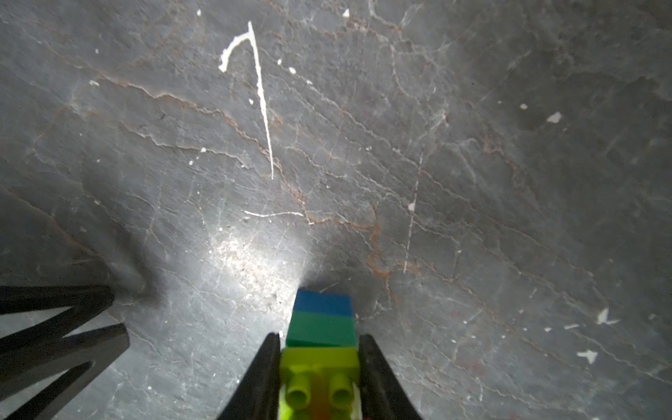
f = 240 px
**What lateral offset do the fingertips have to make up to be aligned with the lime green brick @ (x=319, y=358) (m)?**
left by 0.002 m

